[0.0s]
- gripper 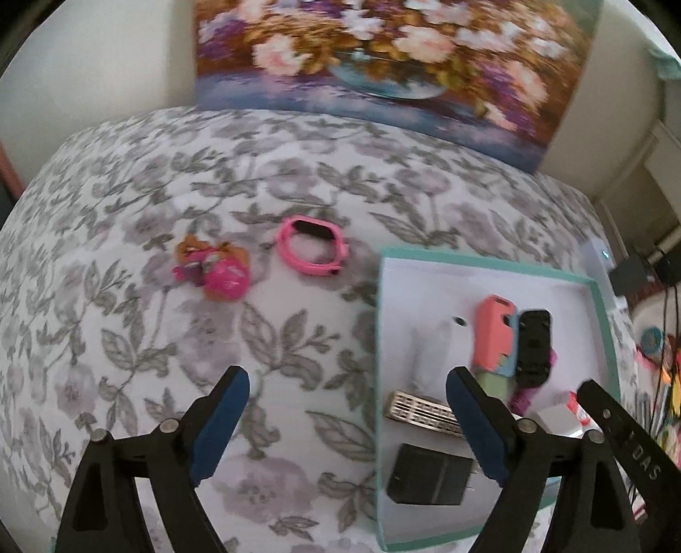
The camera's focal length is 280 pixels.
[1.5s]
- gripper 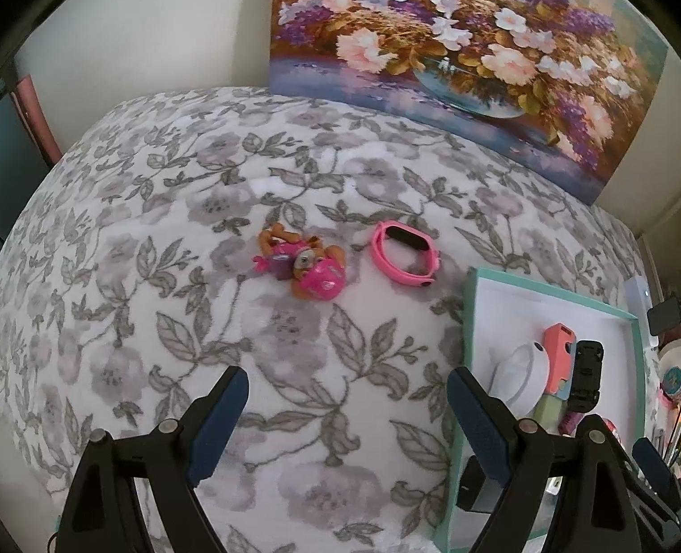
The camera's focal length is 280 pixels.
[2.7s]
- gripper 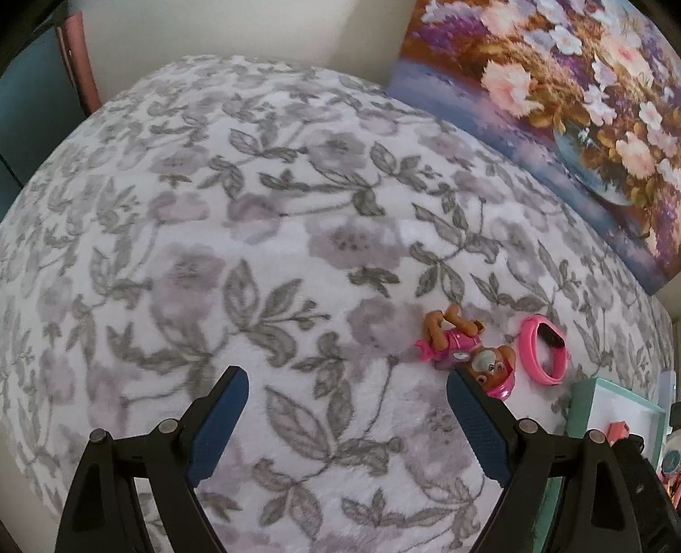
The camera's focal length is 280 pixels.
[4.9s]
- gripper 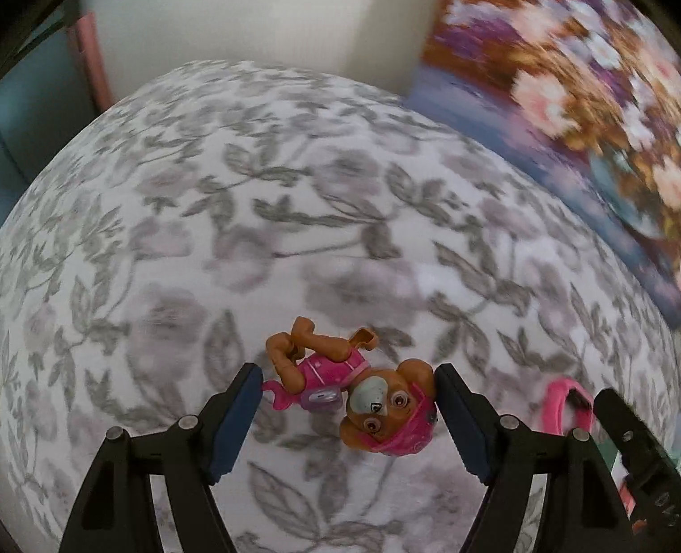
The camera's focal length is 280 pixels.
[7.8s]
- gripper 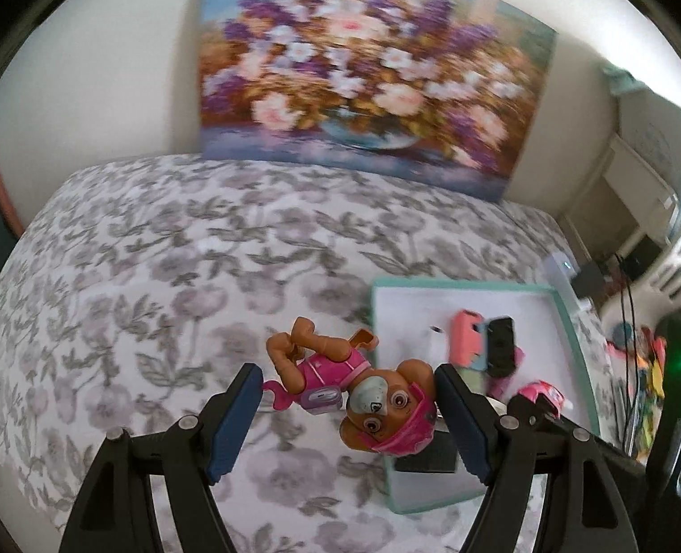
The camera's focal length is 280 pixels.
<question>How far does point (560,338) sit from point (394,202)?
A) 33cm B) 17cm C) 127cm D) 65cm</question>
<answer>A</answer>
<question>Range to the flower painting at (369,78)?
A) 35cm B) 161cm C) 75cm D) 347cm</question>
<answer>A</answer>
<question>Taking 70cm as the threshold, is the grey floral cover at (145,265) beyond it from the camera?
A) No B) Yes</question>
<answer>A</answer>
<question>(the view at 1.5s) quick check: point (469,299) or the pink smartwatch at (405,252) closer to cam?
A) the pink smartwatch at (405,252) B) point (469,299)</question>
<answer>B</answer>
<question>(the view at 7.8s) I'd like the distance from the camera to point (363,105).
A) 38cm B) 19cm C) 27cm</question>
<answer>A</answer>
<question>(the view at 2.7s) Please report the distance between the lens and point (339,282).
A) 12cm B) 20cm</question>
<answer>B</answer>
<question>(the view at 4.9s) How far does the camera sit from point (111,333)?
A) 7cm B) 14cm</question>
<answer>B</answer>
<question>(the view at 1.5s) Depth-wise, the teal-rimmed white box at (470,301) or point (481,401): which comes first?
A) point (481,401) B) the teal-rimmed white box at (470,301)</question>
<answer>A</answer>
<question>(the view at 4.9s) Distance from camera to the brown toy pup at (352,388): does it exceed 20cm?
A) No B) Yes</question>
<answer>A</answer>
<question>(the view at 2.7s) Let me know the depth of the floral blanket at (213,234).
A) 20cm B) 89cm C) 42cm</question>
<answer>A</answer>
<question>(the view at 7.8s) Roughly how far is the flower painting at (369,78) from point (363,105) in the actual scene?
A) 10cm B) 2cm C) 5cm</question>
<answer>C</answer>
